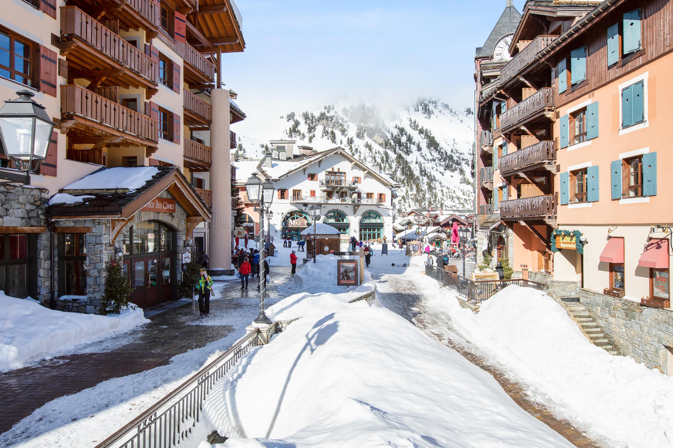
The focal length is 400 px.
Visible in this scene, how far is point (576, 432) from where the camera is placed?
842 centimetres

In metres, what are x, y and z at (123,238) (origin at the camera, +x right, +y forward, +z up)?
(-7.21, 13.62, -0.48)

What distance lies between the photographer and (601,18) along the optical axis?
1483 centimetres

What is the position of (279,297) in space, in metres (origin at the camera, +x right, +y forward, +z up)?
(-2.50, 17.73, -3.22)

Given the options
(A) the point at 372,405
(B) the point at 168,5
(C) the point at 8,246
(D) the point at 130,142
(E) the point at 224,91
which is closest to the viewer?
(A) the point at 372,405

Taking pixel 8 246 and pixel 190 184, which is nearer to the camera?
pixel 8 246

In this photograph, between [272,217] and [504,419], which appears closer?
[504,419]

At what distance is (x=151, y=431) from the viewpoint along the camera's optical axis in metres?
5.20

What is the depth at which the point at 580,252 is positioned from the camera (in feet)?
55.5

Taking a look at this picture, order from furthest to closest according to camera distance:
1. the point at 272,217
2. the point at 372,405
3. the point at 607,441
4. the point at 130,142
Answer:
the point at 272,217, the point at 130,142, the point at 607,441, the point at 372,405

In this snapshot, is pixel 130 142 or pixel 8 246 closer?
pixel 8 246

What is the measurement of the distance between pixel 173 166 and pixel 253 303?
628cm

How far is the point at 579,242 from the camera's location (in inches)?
666

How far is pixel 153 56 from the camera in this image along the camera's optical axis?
1766cm

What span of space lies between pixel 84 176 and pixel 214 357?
356 inches

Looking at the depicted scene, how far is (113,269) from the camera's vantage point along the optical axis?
12.7 m

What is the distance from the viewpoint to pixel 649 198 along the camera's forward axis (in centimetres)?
1323

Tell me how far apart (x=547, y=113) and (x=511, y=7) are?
758 inches

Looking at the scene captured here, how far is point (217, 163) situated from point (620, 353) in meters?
21.7

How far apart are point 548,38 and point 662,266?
12803 millimetres

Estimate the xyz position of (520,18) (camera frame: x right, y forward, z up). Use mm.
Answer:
(13140, 28688, 14682)

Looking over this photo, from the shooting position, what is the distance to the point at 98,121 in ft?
44.4

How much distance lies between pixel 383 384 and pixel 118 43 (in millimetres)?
15005
